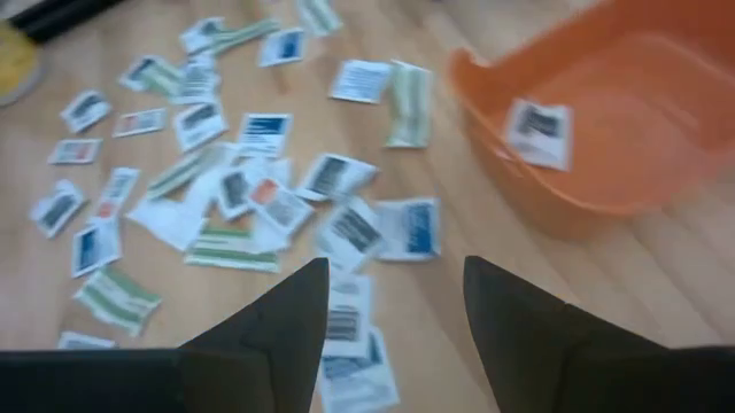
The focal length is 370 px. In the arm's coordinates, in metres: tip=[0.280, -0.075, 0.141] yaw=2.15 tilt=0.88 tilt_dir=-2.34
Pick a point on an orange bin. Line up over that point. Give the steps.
Orange bin: at (634, 63)
Spot straight below the gripper: (441, 344)
Error right in the picture ~ 0.168 m
Error up in the picture ~ 0.200 m
Picture right, in the arm's axes = (cos(yaw), sin(yaw)) = (cos(2.15), sin(2.15)) = (-0.547, 0.837)
Picture up, in the arm's axes = (-sin(yaw), cos(yaw)) = (-0.837, -0.547)
Move = error right * picture right + error up * picture up = 0.168 * (-0.547, 0.837) + 0.200 * (-0.837, -0.547) = (-0.259, 0.031) m
Target = tip + move = (0.280, -0.075) + (-0.259, 0.031) = (0.021, -0.044) m
Length of the move = sqrt((-0.259)**2 + 0.031**2) = 0.261 m
Lined up already (within 0.02 m)? 0.261 >= 0.02, so no
